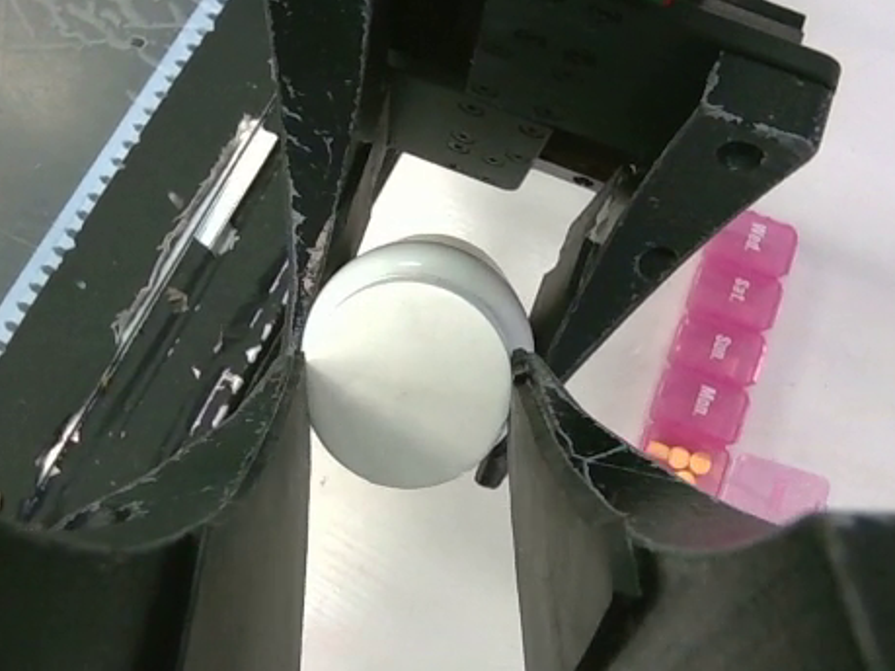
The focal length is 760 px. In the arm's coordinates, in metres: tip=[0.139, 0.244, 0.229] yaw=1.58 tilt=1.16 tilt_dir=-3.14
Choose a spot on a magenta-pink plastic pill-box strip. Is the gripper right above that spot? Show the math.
Magenta-pink plastic pill-box strip: at (700, 406)
Where the gripper would land: (415, 369)
Offset right in the picture ≈ 0.132 m
Offset up in the picture ≈ 0.015 m (measured in the arm's xy plane; from this camera angle, the point appears below the landing spot)
Picture right, in the arm's axes = (cos(yaw), sin(yaw)) = (cos(1.58), sin(1.58)) = (-0.009, 1.000)
Picture up, in the arm's axes = (-sin(yaw), cos(yaw)) = (-1.000, -0.009)
Move = offset right × picture right + offset up × picture up = 0.132 × (-0.009, 1.000) + 0.015 × (-1.000, -0.009) = (-0.016, 0.132) m
Goal = tip + move = (0.139, 0.244) + (-0.016, 0.132) = (0.123, 0.376) m
Distance to move = √((-0.016)² + 0.132²) = 0.133 m
Lined up (within 0.02 m)? 0.133 ≥ 0.02, so no
